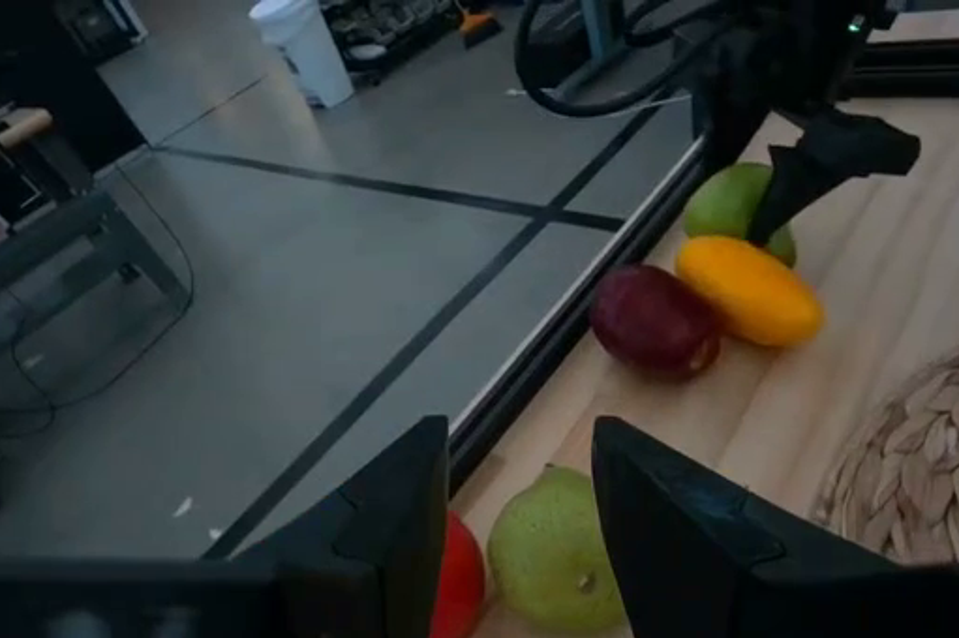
With y measured upward from the image's bottom edge, which of the green fruit @ (548,556) or the dark red apple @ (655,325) comes first when sorting by y descending?
Answer:
The dark red apple
Sorting by position in the frame with the lowest in the image listed first, which of the dark red apple or the green fruit @ (548,556) comes first?
Answer:
The green fruit
